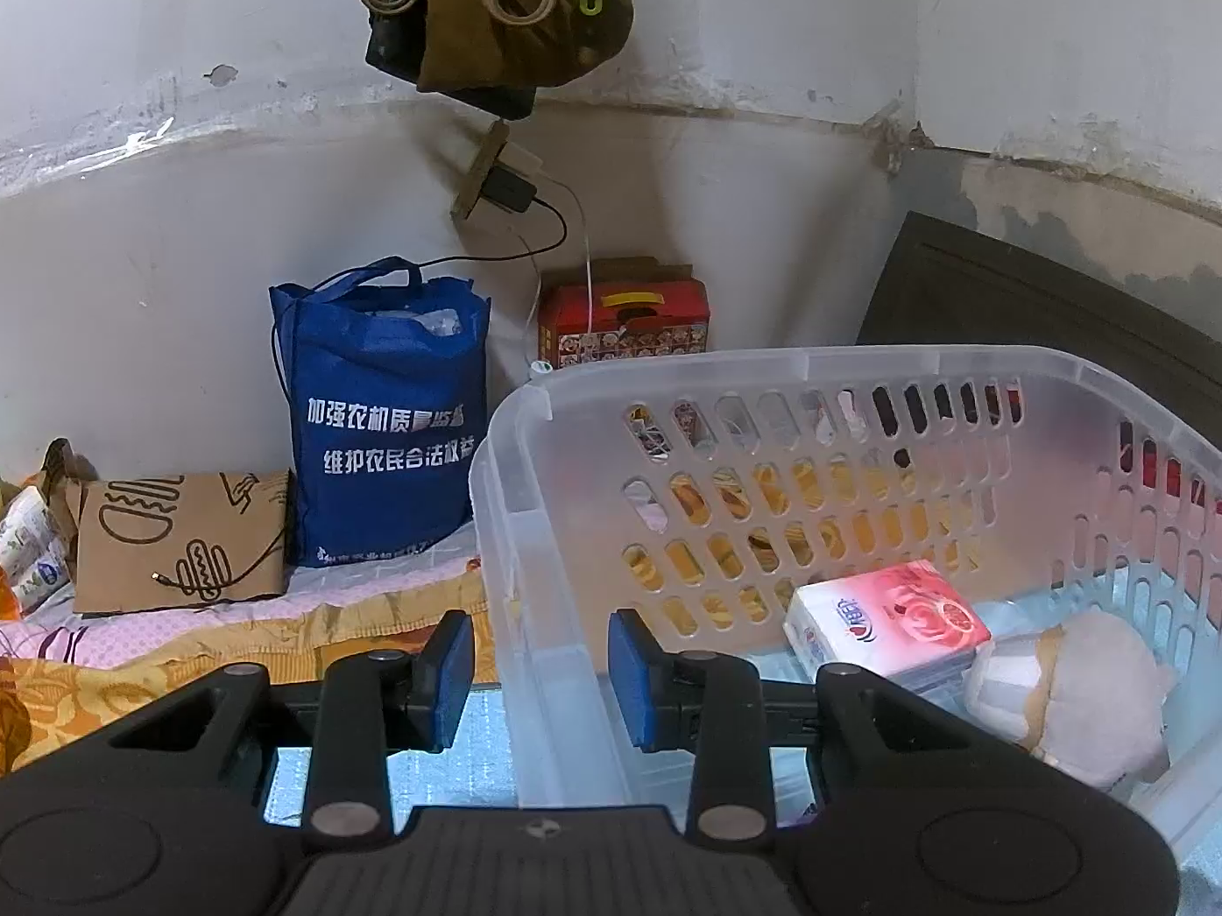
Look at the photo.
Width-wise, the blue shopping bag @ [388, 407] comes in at 24.3 cm.
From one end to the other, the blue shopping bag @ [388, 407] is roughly 38.1 cm.
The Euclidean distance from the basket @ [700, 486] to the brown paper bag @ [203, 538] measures 75.4 cm.
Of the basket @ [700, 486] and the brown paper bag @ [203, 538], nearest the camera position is the basket.
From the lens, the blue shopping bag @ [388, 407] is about 74.9 cm away.
